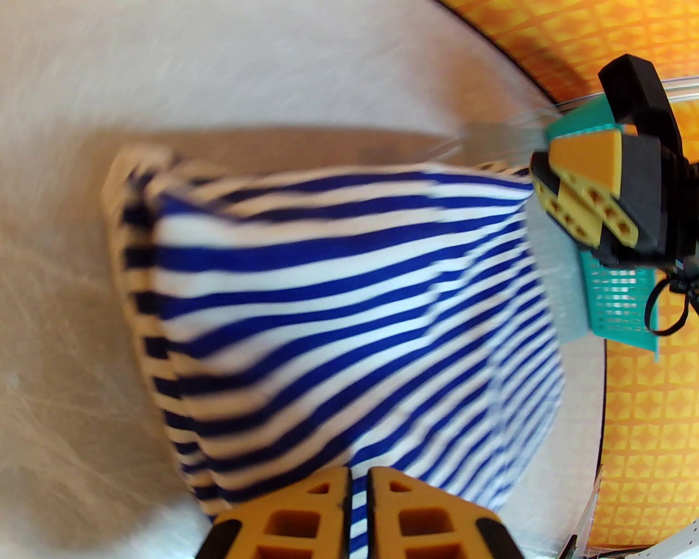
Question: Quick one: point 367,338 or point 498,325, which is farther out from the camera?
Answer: point 498,325

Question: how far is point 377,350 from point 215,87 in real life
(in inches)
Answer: 4.3

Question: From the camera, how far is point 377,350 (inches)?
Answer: 5.0

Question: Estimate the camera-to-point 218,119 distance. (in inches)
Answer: 4.2

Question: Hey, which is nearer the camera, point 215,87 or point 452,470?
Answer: point 215,87

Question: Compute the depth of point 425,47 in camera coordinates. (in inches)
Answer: 7.9

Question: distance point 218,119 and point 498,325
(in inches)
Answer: 6.5

